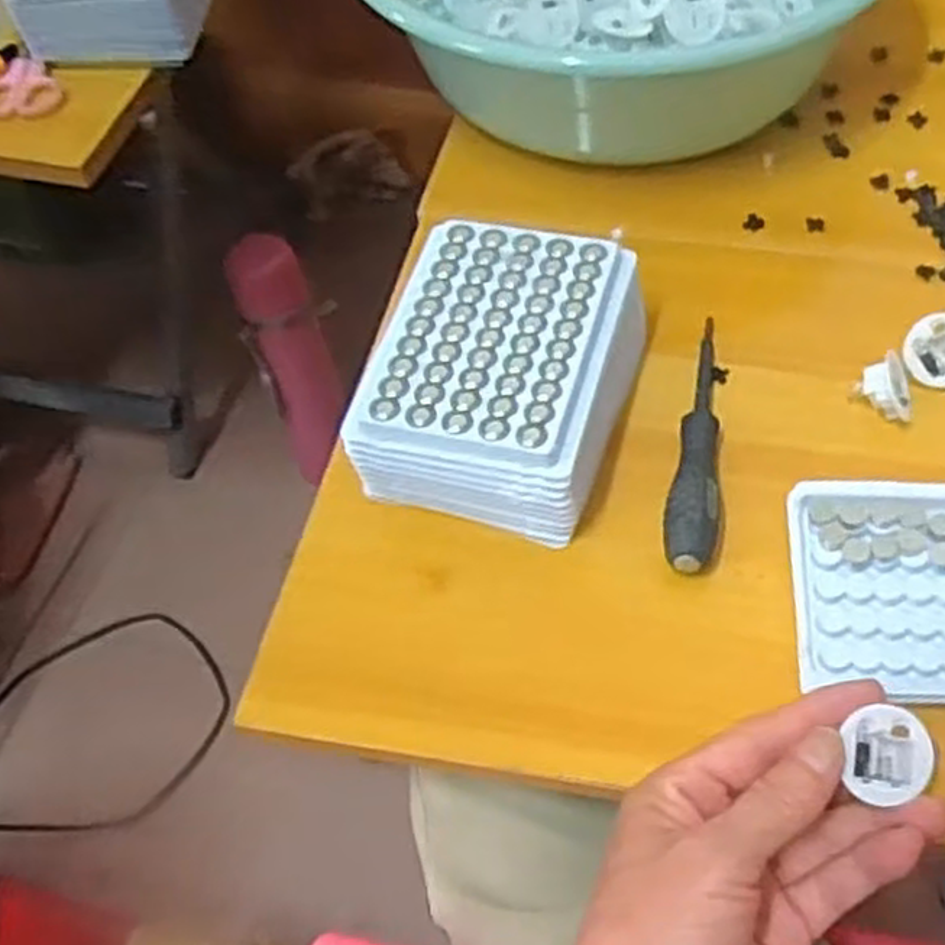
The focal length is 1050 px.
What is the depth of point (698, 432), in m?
0.460
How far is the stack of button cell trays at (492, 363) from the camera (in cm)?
46.8
